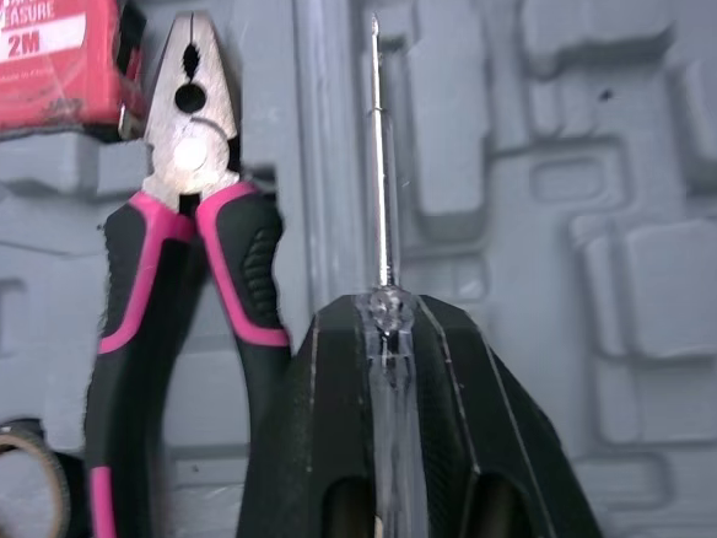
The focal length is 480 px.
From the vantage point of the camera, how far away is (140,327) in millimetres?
118

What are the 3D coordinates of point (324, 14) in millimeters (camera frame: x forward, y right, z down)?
(130, -9, -68)

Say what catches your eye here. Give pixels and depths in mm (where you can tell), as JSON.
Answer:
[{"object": "thin clear-handled screwdriver", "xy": [382, 208]}, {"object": "small tape roll", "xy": [15, 472], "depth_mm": 125}]

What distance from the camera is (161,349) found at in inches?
5.01

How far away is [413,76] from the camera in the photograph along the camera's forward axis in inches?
5.19

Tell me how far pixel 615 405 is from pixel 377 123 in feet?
0.31

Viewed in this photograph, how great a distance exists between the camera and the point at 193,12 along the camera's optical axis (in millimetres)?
134

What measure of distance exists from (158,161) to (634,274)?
127 millimetres

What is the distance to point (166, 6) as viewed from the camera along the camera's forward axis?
0.15m

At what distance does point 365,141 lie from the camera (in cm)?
12.6

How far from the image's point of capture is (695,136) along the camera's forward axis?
12.5 centimetres

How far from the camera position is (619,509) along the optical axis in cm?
11.5

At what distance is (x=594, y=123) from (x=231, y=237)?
0.10 meters

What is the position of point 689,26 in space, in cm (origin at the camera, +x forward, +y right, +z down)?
(12.6, 8.9, -6.5)

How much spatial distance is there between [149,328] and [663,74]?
15.2cm
